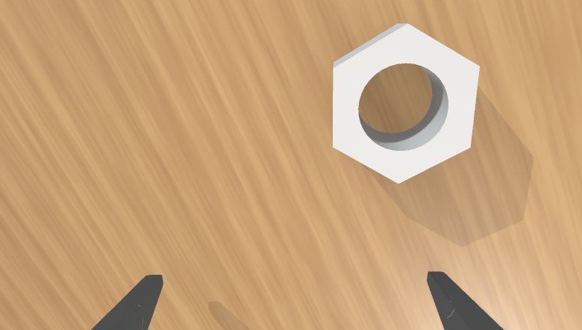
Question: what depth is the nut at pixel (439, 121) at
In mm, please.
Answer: 118 mm.

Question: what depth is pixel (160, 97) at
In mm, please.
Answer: 141 mm.

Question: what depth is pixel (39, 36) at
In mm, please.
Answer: 139 mm.

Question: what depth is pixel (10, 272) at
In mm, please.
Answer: 172 mm.

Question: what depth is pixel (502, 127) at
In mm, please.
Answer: 132 mm.

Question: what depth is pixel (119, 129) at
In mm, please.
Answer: 146 mm.

